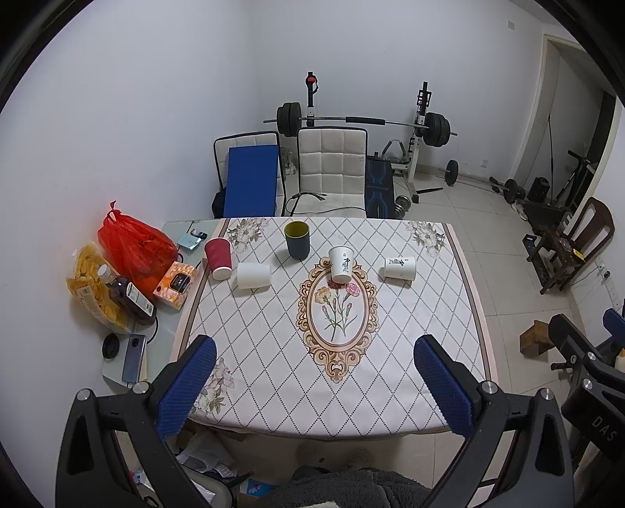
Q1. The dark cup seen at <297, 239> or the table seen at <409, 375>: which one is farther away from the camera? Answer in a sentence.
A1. The more distant is the dark cup.

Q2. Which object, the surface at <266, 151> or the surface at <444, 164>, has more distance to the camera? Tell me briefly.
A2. Farther: the surface at <444, 164>

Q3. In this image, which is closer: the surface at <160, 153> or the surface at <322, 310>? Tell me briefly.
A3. The surface at <322, 310>, it seems.

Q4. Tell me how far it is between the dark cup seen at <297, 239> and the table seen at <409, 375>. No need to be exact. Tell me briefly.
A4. About 45 centimeters, straight-line.

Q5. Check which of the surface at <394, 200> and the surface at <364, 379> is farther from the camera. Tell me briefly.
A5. Probably the surface at <394, 200>.

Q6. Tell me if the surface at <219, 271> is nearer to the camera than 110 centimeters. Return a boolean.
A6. true

